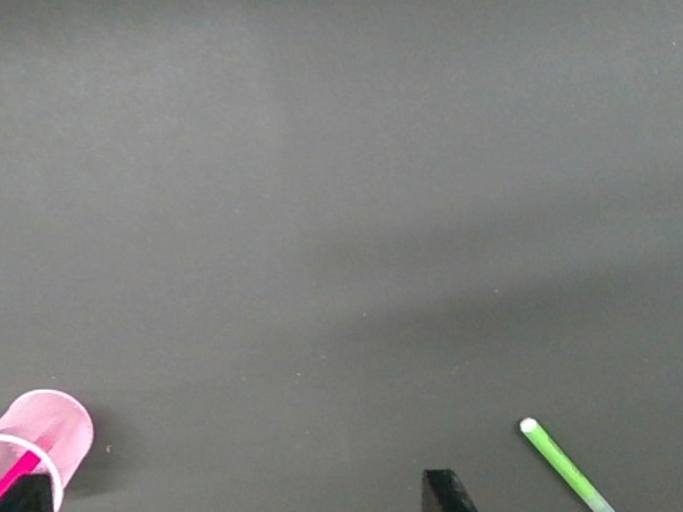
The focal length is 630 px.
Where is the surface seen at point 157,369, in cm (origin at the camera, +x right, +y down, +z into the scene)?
(-16.7, 10.3, 55.6)

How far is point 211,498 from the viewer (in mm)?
585

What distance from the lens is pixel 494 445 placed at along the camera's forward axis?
1.957 feet

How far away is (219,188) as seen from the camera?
1.735ft

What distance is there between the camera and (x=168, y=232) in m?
0.532

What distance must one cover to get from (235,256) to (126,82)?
170 mm

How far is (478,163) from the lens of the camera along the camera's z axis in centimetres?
54.4

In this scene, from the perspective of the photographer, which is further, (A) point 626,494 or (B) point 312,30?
(A) point 626,494

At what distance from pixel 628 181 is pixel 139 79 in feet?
1.368

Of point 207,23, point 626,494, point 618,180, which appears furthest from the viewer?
point 626,494

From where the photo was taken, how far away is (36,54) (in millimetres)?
495

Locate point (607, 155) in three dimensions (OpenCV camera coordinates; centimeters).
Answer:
(22.0, -8.3, 55.1)

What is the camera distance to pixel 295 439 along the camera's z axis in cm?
58.0

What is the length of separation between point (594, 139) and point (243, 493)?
0.442 metres

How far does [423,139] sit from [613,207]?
0.573 feet

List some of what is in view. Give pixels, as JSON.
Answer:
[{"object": "pink cup", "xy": [26, 449]}]

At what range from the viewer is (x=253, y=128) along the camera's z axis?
1.712ft
